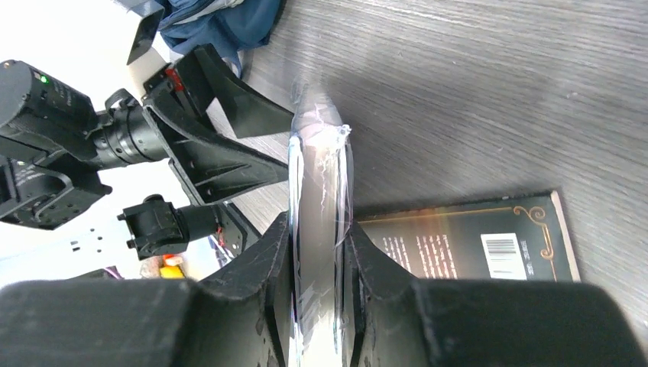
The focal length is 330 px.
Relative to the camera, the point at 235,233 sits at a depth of 54.7 cm.
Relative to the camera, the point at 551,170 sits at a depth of 19.4 cm.
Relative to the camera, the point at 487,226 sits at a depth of 22.5 cm.
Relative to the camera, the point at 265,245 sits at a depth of 10.3 cm.
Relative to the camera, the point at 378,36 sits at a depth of 26.4 cm.
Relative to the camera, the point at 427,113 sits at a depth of 24.7 cm.
